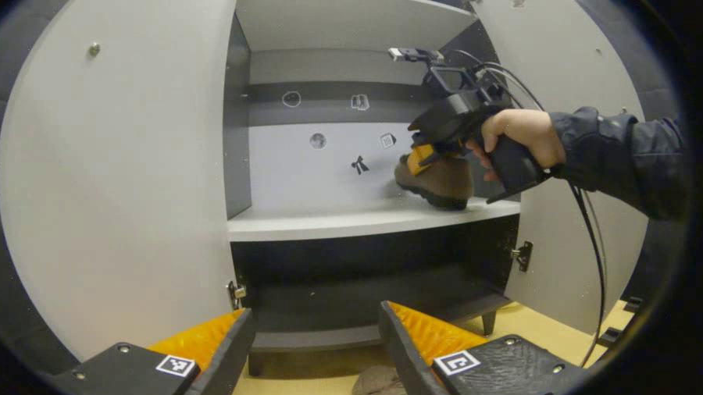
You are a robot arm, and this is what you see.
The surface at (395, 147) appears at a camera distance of 0.568 metres.
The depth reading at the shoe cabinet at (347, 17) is 0.379 metres.
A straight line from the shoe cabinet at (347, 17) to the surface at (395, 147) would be 0.346 metres long.
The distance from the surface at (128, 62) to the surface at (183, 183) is 0.112 metres.
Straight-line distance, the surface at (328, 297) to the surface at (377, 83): 0.519 metres.
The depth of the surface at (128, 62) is 0.076 metres.
